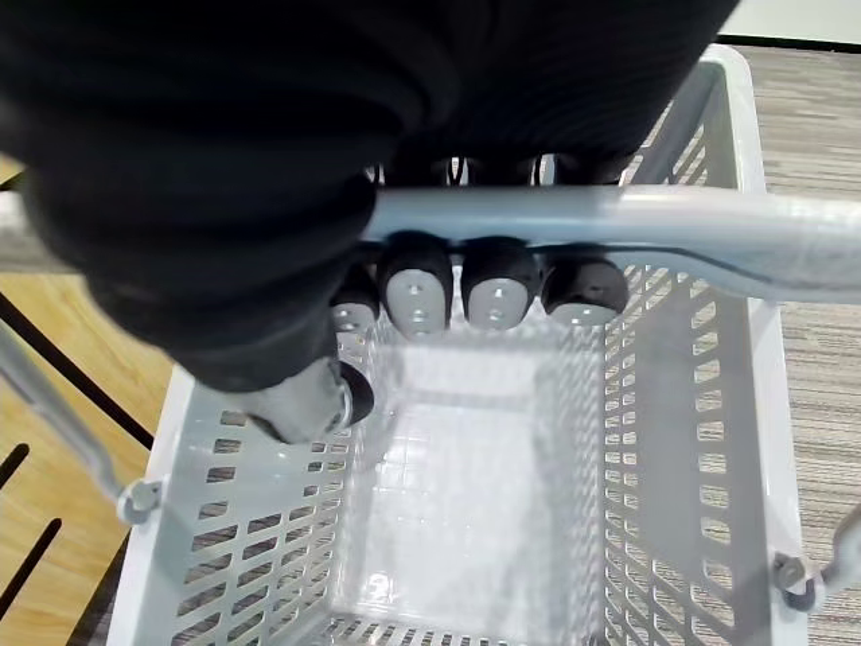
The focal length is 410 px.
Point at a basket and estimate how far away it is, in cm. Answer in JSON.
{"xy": [596, 491], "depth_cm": 33.1}
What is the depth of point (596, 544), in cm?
32.3
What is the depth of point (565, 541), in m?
0.326
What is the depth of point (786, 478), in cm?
13.2
